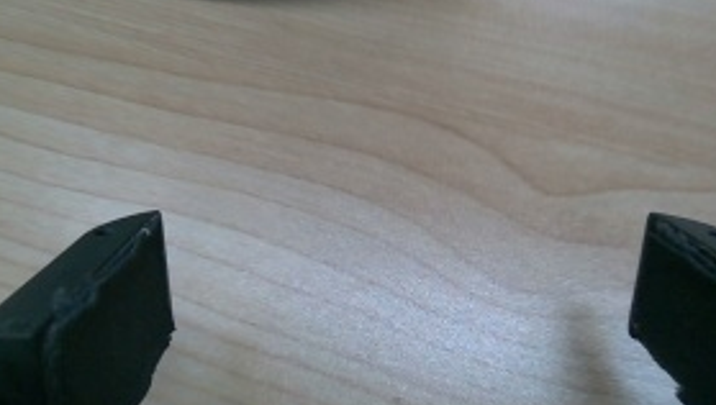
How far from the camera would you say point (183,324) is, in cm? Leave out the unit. 12.0
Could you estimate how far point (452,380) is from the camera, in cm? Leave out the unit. 11.0
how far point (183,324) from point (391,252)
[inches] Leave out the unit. 1.9
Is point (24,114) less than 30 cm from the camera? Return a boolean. true
